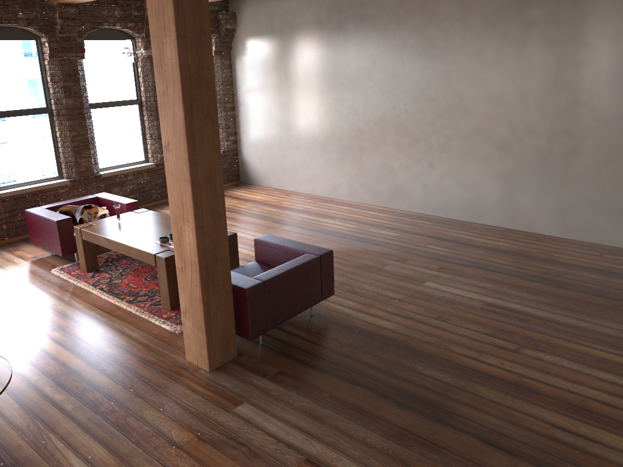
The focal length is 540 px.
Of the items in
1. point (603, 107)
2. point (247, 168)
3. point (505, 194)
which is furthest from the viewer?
point (247, 168)

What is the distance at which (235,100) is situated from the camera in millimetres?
10096

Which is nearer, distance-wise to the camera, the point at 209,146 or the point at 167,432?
the point at 167,432

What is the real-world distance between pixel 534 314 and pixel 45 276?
17.1 ft

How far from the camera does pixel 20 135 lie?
749cm

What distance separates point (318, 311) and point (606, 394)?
2.39 m

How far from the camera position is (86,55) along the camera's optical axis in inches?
317

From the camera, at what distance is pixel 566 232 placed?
6720 millimetres

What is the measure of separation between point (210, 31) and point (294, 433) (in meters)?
2.69

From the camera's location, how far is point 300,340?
4.53 m

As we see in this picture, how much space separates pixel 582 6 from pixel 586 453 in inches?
193

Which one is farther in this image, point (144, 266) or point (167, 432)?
point (144, 266)

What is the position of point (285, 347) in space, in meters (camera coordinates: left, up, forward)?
(0.22, -1.14, 4.43)

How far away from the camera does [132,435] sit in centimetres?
344

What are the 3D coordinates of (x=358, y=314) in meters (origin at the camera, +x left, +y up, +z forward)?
(-0.43, -0.97, 4.95)

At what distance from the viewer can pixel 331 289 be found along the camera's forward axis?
4.97 meters

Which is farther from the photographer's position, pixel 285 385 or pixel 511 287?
pixel 511 287

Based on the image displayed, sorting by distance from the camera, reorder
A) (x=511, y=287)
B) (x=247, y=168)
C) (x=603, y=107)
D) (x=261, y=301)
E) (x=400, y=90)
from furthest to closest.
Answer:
(x=247, y=168)
(x=400, y=90)
(x=603, y=107)
(x=511, y=287)
(x=261, y=301)

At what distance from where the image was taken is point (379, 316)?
490cm

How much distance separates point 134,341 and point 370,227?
3791 mm

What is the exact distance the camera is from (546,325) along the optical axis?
4625 millimetres

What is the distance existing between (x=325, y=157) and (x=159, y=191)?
2.88 m

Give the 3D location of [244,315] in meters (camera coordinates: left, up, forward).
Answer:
(0.52, -0.83, 4.21)
